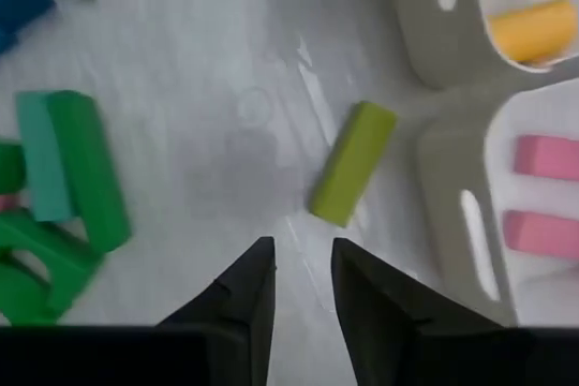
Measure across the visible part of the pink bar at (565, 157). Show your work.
True span: about 2.5 cm
Edges: (562, 179), (568, 139)
Span in the image = sqrt((568 - 562)^2 + (179 - 139)^2) = 40 px
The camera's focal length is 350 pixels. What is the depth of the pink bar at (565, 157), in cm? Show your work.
Depth = focal length * true span / span in the image = 350 * 2.5 / 40 = 21.9 cm
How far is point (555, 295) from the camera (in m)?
0.206
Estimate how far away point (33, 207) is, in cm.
20.2
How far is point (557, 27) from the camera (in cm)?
18.8
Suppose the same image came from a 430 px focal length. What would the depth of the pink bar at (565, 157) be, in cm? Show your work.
Depth = focal length * true span / span in the image = 430 * 2.5 / 40 = 26.9 cm
